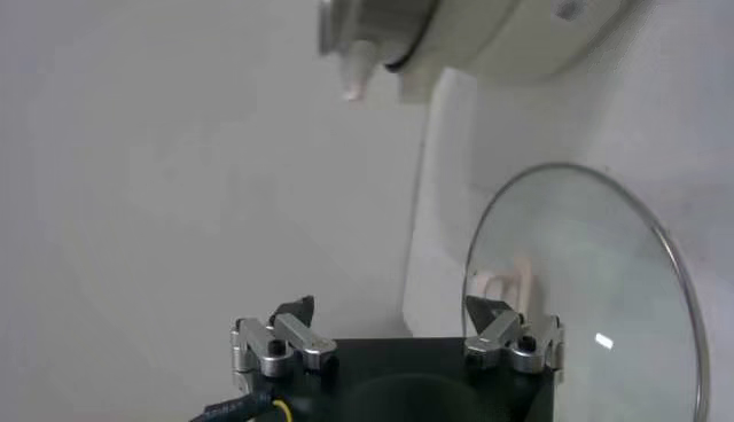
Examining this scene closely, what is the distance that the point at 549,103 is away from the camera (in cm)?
35.6

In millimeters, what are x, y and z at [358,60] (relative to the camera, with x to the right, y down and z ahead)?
(-7, -126, 304)

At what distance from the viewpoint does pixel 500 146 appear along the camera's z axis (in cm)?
43.5

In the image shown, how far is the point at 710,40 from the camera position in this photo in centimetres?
22.7

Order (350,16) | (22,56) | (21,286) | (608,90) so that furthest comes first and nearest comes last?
(21,286), (22,56), (608,90), (350,16)

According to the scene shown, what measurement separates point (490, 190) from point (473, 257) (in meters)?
0.09

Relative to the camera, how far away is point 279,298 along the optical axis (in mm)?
715

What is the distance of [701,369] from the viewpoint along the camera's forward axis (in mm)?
221

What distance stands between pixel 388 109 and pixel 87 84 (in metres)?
0.48

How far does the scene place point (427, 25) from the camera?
11.11 inches

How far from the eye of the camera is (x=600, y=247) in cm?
29.2

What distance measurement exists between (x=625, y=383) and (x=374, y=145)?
512 mm

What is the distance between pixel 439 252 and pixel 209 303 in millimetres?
429

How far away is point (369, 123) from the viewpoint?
0.67m

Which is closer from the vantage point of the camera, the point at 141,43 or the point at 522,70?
the point at 522,70

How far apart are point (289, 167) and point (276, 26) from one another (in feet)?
0.74

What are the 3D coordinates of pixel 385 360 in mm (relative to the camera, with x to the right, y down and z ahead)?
(8, 61, 161)

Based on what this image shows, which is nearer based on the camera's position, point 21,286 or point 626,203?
point 626,203

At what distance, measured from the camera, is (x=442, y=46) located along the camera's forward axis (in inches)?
11.78

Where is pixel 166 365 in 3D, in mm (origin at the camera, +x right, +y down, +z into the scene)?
(-377, 278, 707)

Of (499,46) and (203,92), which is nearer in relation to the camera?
(499,46)

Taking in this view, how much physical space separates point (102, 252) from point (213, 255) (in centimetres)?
18.1

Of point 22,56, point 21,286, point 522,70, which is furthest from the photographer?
point 21,286
